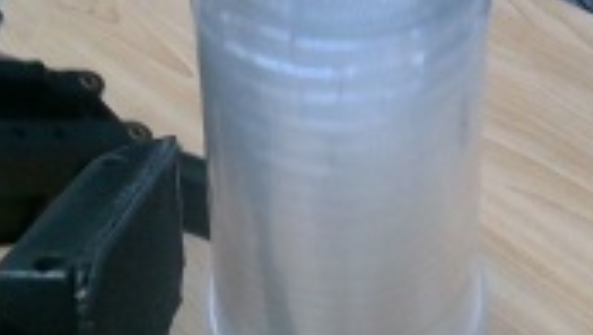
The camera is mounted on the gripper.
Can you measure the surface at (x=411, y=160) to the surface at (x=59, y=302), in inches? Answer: roughly 3.0 inches
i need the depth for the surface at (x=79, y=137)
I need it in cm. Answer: roughly 20.1 centimetres
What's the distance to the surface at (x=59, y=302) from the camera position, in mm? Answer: roughly 68 millimetres
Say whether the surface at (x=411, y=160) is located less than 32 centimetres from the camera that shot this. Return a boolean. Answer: true
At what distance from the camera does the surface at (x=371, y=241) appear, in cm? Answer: roughly 13.9 centimetres
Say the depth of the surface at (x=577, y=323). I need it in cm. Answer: roughly 28.3 centimetres
